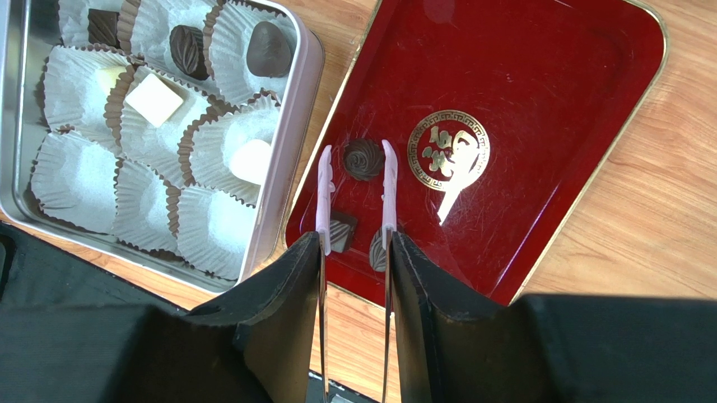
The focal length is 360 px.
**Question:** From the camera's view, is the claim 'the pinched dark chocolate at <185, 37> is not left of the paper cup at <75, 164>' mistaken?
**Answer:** no

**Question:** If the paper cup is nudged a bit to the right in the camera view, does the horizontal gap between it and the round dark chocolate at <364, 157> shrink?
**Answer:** yes

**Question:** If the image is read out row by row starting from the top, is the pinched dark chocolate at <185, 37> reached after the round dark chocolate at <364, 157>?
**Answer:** no

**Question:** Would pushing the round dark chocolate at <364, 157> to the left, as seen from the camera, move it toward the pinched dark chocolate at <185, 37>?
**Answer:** yes

